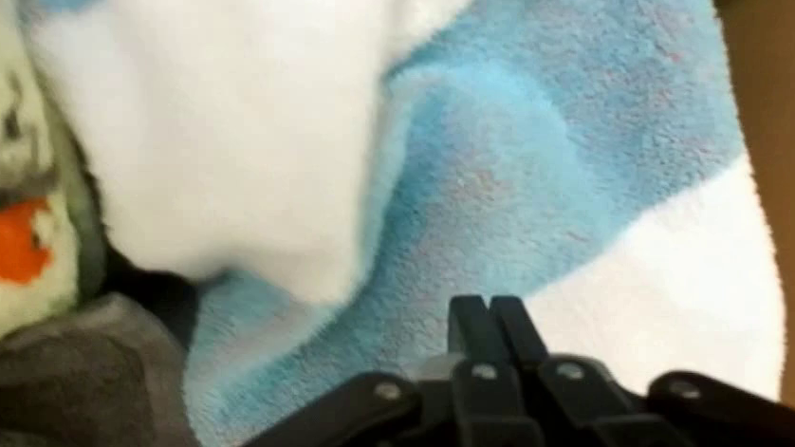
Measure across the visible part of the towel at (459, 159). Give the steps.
Real span ≈ 20.3 cm
Endpoints: (101, 195), (740, 131)
Span in the image = √((740 − 101)² + (195 − 131)²) = 642 px
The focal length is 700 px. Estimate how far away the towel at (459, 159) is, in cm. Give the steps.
Distance from the camera = focal length × real span ÷ span in the image = 700 × 20.3 ÷ 642 = 22.1 cm
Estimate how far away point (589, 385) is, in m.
0.124
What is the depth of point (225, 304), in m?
0.210
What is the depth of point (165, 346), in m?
0.215
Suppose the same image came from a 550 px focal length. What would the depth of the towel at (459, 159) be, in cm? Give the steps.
Distance from the camera = focal length × real span ÷ span in the image = 550 × 20.3 ÷ 642 = 17.4 cm
